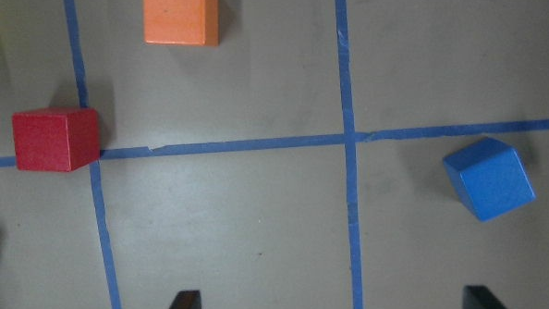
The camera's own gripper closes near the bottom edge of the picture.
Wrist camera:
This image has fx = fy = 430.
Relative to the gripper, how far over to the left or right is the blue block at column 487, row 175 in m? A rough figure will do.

0.14 metres to the right

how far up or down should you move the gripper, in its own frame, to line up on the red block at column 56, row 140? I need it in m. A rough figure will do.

0.04 metres up

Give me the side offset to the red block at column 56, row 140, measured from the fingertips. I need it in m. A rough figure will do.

0.21 metres to the left

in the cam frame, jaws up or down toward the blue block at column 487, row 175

Up

